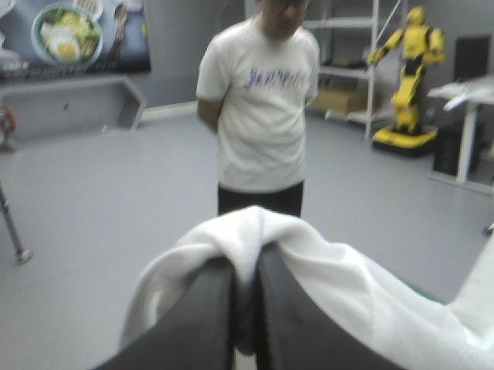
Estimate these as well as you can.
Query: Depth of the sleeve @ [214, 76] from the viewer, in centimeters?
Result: 136.1cm.
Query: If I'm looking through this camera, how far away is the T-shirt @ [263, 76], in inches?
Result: 53.0in.
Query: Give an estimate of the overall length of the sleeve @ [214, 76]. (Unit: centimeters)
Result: 19.7cm.
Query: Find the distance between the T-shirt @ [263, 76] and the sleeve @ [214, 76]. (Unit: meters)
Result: 0.173m.
